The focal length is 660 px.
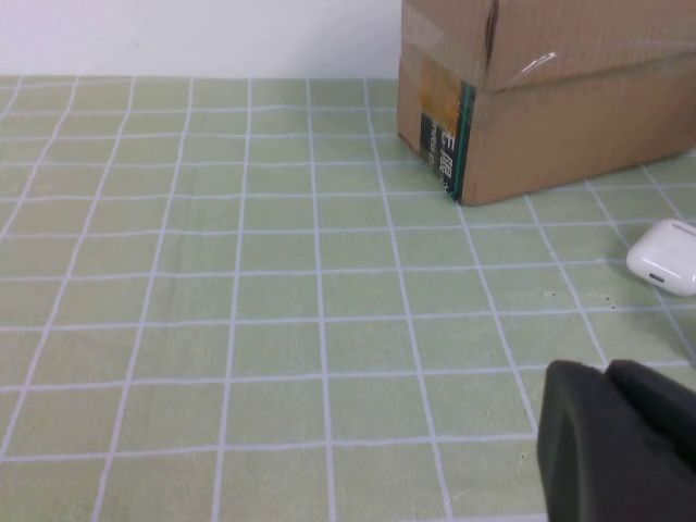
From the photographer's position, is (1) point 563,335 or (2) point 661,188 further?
(2) point 661,188

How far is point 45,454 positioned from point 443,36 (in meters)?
0.32

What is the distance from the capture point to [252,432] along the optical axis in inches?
12.23

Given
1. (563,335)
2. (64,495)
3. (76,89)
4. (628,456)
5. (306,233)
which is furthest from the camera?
(76,89)

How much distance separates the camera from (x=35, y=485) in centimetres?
28.9

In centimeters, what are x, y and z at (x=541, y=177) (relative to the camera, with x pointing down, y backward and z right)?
(-6.7, -45.1, 13.4)

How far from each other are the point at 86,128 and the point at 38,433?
291 millimetres

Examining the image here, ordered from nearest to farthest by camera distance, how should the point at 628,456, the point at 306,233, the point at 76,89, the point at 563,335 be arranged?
the point at 628,456
the point at 563,335
the point at 306,233
the point at 76,89

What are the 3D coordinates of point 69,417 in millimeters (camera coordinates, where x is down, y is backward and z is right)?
(67, -316, -131)

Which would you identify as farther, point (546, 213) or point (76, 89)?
point (76, 89)

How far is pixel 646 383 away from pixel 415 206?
35.6 cm

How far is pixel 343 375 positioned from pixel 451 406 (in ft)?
0.18

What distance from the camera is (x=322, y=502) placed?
284 mm

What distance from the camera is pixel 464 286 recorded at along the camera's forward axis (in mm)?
388

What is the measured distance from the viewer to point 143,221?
1.423 ft

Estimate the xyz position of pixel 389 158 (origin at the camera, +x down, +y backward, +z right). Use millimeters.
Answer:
(-88, -495, 34)

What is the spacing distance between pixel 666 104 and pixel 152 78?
414mm

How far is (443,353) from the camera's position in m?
0.35

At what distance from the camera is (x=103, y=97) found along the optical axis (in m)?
0.56

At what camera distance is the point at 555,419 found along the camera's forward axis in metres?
0.11

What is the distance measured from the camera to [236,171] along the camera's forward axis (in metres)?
0.48

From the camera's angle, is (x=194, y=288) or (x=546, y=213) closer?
(x=194, y=288)

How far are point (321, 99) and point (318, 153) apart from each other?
0.279 ft
